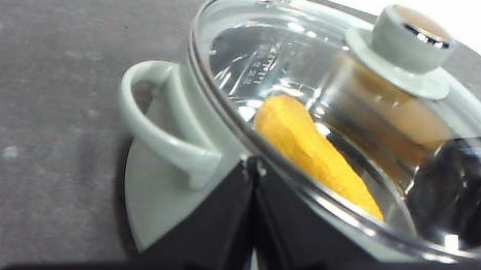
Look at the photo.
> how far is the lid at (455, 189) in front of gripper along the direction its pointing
roughly 17.8 centimeters
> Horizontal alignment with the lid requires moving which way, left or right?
right
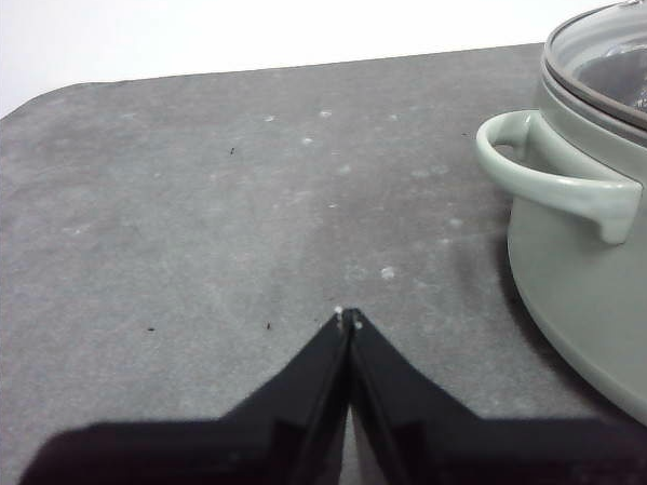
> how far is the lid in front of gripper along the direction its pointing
roughly 18.2 centimeters
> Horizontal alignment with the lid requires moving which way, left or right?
right
